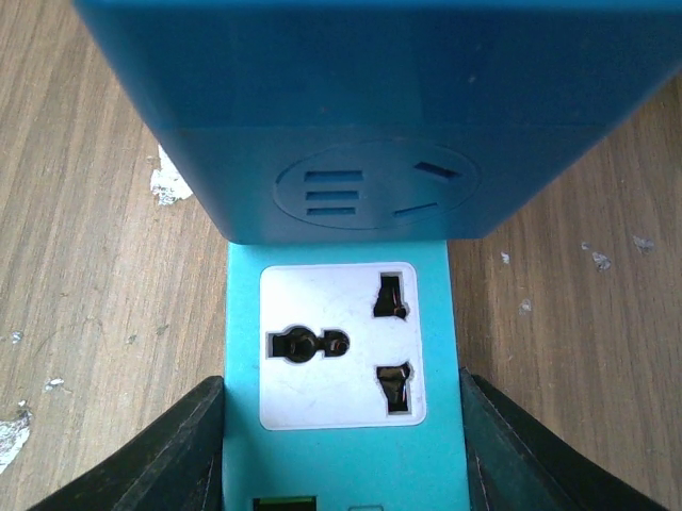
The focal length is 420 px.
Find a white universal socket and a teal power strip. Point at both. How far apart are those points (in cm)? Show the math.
White universal socket: pixel (339, 343), depth ≈ 8.6 cm
Teal power strip: pixel (352, 461), depth ≈ 8.1 cm
Difference across the image ≈ 2.2 cm
Depth difference = 8.6 - 8.1 = 0.5 cm
Straight-line distance = √(difference across the image² + depth difference²) = √(2.2² + 0.5²) = 2.3 cm
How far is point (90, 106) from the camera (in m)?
0.137
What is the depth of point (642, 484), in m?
0.111
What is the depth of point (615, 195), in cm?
13.3
